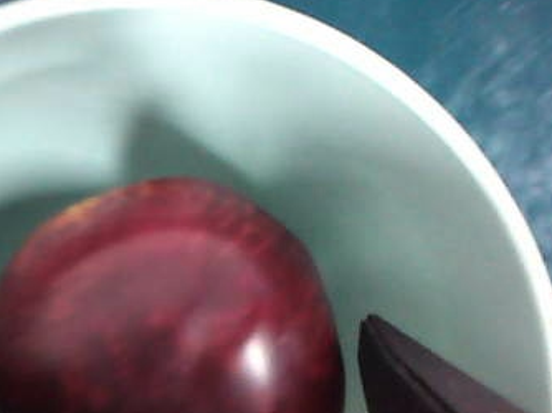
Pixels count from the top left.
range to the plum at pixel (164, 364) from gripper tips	0.026 metres
